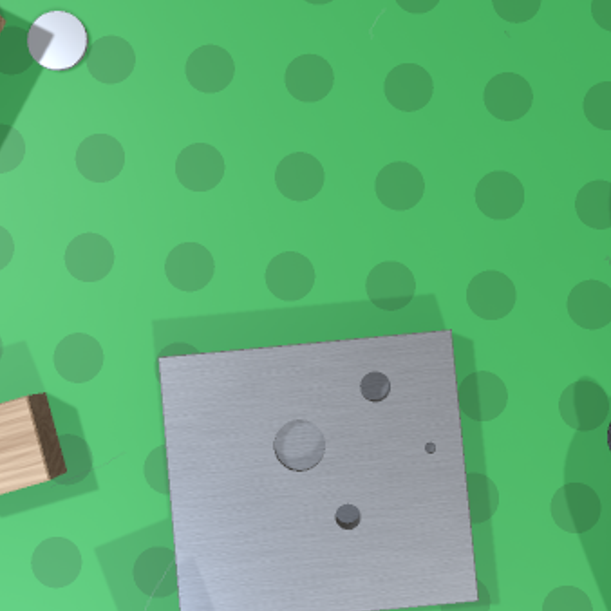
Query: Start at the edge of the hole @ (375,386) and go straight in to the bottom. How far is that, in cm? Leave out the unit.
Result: 1.1
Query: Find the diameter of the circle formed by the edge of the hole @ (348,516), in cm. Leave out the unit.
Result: 1.0
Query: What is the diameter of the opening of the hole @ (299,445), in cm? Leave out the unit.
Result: 2.0
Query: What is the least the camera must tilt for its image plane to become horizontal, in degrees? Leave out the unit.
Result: 4
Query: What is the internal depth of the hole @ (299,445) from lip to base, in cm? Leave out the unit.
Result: 0.4
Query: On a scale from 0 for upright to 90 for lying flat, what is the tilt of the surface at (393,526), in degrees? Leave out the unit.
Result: 90
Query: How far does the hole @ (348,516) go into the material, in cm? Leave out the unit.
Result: 1.1
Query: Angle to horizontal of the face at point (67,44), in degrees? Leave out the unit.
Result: 0
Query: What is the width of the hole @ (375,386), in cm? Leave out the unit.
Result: 1.2
